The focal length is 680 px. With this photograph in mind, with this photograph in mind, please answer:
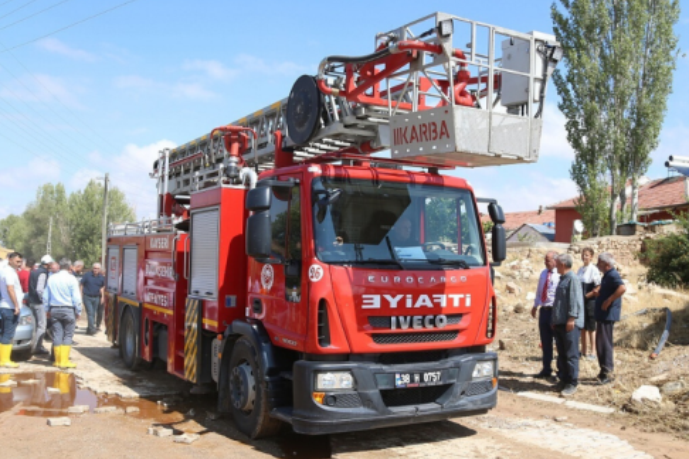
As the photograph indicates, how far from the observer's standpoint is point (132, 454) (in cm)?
599

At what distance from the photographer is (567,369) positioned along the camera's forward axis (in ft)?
28.3

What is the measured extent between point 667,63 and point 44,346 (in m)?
24.6

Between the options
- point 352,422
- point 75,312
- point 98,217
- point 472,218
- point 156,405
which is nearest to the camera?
point 352,422

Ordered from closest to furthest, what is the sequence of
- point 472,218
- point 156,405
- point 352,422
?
1. point 352,422
2. point 472,218
3. point 156,405

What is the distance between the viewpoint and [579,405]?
26.1 feet

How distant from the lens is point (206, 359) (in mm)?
7602

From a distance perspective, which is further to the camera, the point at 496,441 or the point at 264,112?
the point at 264,112

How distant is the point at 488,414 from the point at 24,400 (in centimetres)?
566

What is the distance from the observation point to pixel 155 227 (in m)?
9.57

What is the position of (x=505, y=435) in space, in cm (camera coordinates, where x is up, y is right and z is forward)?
(-205, 160, 669)

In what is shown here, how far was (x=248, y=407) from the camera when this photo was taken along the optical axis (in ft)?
21.2

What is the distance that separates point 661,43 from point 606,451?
24.8m

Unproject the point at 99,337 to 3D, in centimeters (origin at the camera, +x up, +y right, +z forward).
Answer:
(-243, -548, 1514)

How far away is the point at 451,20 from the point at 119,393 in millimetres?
6308

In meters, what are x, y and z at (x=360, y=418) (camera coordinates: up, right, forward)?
(-1.57, 0.14, 5.60)

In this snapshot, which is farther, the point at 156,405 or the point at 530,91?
the point at 156,405

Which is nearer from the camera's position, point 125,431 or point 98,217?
point 125,431

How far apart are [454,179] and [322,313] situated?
204cm

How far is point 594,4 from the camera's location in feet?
88.5

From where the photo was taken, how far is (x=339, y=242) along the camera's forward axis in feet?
19.4

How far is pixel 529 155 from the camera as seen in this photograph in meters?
5.96

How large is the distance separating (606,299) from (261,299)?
4.59 m
